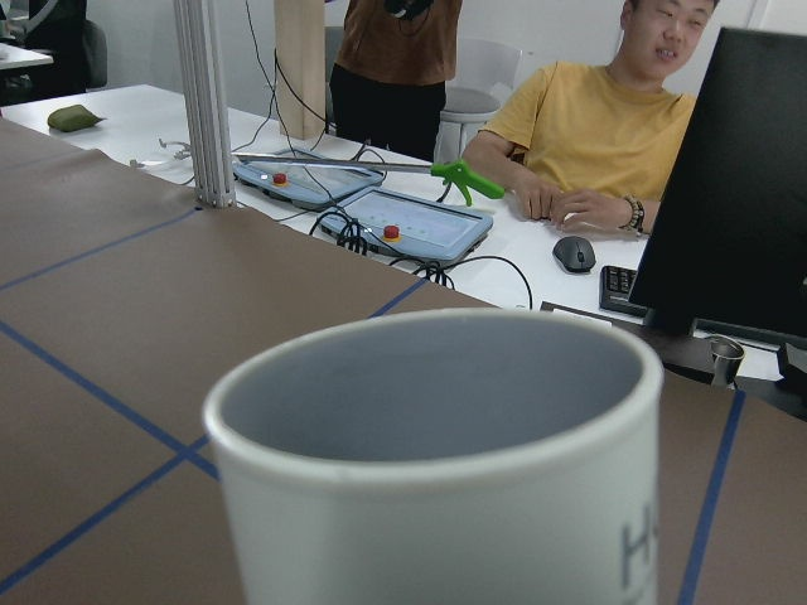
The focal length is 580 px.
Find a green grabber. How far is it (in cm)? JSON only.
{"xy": [462, 178], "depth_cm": 123.5}
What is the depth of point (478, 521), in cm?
8.3
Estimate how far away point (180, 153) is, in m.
1.41
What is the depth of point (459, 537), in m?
0.08
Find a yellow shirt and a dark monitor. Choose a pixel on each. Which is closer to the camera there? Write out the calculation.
Yellow shirt: at (593, 127), depth ≈ 138.4 cm
Dark monitor: at (744, 188), depth ≈ 61.5 cm
Comparison: 61.5 < 138.4
Answer: dark monitor
